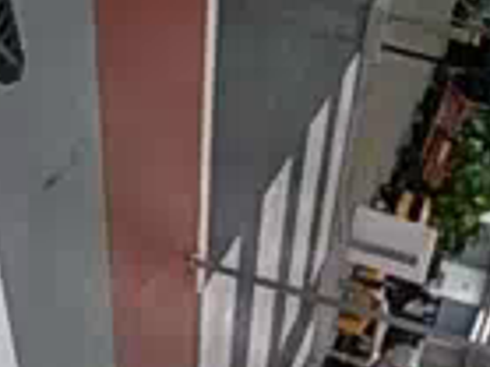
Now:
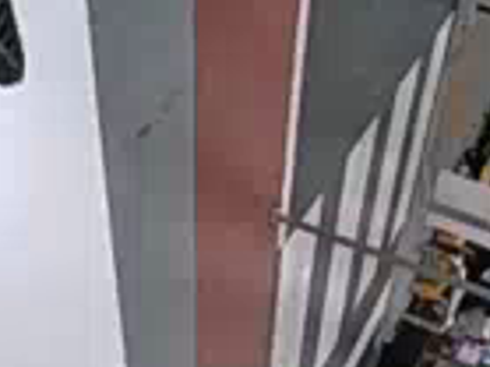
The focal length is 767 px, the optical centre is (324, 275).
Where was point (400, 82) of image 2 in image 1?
[311, 123]
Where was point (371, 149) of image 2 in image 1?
[287, 189]
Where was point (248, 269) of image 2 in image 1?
[168, 316]
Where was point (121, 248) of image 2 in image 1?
[33, 303]
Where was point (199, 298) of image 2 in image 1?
[118, 349]
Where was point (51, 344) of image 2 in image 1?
out of view
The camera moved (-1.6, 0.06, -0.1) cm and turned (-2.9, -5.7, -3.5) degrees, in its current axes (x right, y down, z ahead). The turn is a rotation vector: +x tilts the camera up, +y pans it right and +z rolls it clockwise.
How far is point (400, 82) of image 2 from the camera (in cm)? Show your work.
In image 1: (311, 123)
Lens distortion: small
With the camera's turn undone = (311, 123) rotated by (2.9, 5.7, 3.5) degrees = (398, 83)
Parallax in x = 398 - 400 = -2 px, too small to triangulate
Depth by eye ≈ 546.9 cm
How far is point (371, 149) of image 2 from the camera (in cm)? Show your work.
In image 1: (287, 189)
Lens distortion: small
With the camera's turn undone = (287, 189) rotated by (2.9, 5.7, 3.5) degrees = (370, 150)
Parallax in x = 370 - 371 = -1 px, too small to triangulate
Depth by eye ≈ 525.1 cm
